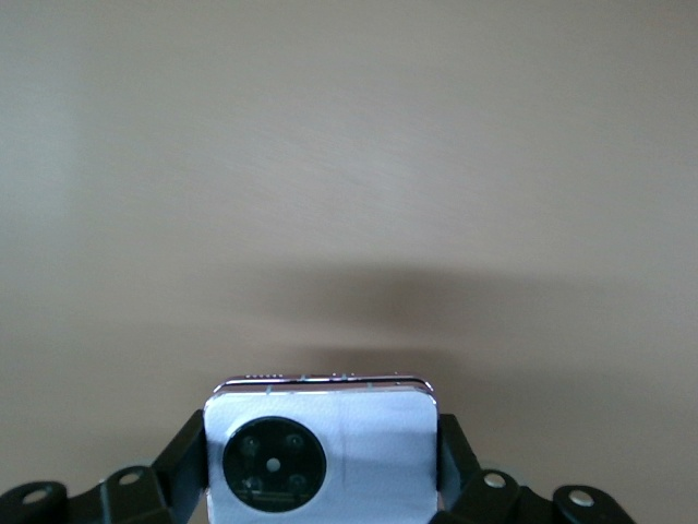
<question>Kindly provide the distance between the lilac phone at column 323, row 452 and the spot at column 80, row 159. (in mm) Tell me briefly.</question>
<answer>approx 213 mm</answer>
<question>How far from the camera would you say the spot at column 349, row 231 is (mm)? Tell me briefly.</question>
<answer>It's about 229 mm away.</answer>
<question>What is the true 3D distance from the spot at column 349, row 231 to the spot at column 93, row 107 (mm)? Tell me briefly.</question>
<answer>About 158 mm.</answer>
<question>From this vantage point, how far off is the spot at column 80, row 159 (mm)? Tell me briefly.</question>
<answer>Roughly 236 mm from the viewpoint.</answer>
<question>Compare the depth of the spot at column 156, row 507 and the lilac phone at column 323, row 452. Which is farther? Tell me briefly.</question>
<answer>The lilac phone at column 323, row 452 is further away.</answer>
